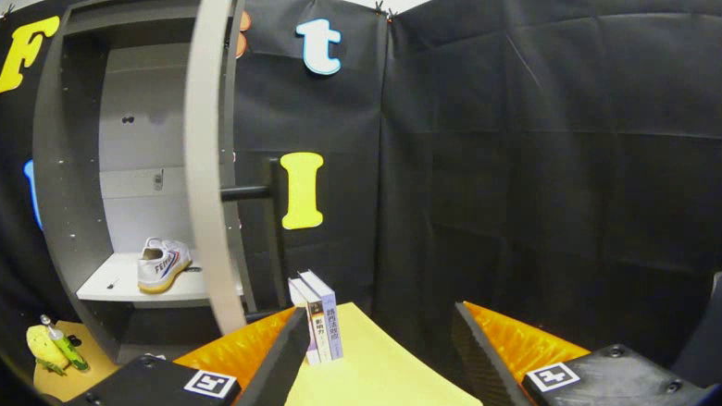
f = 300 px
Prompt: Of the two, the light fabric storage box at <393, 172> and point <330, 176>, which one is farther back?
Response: light fabric storage box not visible

Prompt: Measure the straight-line distance from point <368, 302> to point <395, 170>. Answer in inches.
Response: 25.8

Prompt: I'd like to know the distance between point <219, 370> and point <385, 68>. Answer in inches.
Response: 50.0

Prompt: Locate any tabletop with one point.
Response: <382, 401>

Prompt: Point to any books.
Response: <317, 315>

